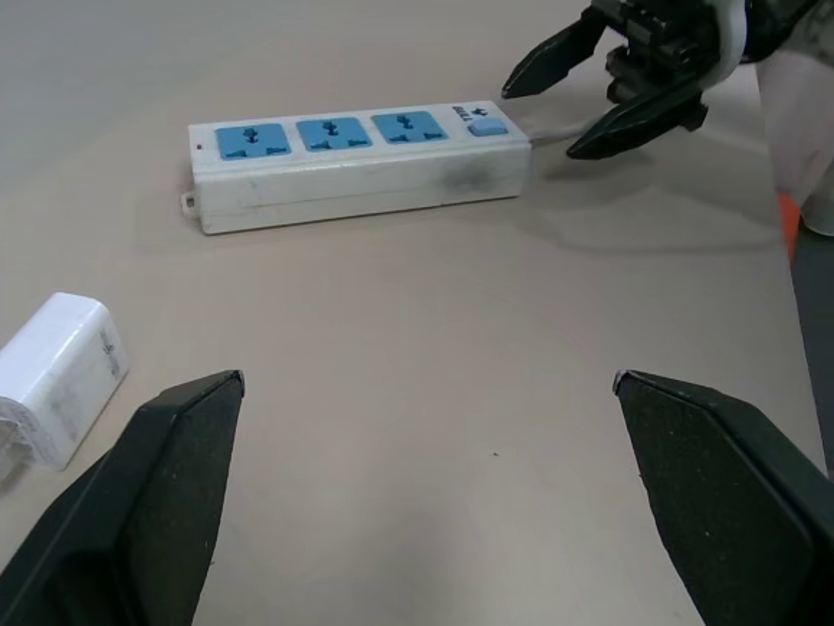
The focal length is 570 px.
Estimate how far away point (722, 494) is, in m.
0.072
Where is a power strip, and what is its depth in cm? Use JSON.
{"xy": [276, 171], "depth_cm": 27.2}
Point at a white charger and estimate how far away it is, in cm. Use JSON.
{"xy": [46, 387], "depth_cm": 16.8}
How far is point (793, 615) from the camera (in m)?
0.061
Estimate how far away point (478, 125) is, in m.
0.300
